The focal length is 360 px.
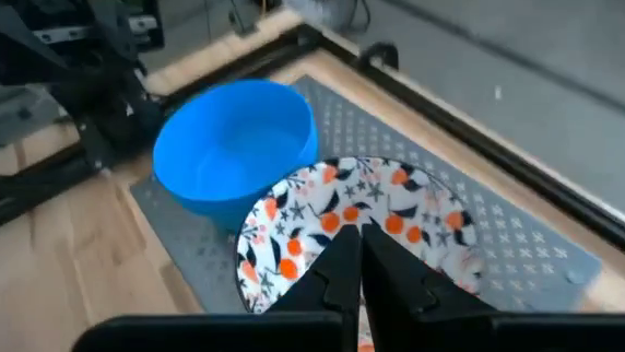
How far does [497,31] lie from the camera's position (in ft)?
6.174

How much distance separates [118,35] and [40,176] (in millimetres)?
360

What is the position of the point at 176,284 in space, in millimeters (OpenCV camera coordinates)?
(-161, 129, 426)

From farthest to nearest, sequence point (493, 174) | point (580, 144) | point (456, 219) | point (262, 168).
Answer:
point (580, 144) → point (493, 174) → point (262, 168) → point (456, 219)

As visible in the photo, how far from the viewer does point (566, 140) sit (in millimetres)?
1379

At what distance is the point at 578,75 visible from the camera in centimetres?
158.0

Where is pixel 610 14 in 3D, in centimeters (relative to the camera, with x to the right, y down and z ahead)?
(157.8, -85.5, 180.7)

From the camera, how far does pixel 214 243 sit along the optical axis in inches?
11.29

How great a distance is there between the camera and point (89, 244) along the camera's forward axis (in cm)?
48.9

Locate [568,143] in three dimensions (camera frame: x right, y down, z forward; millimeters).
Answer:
(1026, -129, 1371)

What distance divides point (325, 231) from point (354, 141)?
0.126m

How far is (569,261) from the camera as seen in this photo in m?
0.230

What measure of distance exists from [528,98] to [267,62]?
1383 mm

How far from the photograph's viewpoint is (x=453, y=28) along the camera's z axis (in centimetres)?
196.5

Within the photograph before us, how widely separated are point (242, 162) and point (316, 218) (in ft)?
0.369

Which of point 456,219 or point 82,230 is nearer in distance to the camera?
point 456,219

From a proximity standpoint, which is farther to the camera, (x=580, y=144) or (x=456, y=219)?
(x=580, y=144)

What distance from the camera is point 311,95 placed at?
0.383 m

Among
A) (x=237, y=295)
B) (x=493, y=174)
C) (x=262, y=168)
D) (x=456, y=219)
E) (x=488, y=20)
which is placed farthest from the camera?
(x=488, y=20)

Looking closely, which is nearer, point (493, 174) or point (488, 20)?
point (493, 174)

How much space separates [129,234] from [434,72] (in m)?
1.654

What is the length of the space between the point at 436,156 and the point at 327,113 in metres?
0.119

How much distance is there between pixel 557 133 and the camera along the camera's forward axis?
140.8 cm
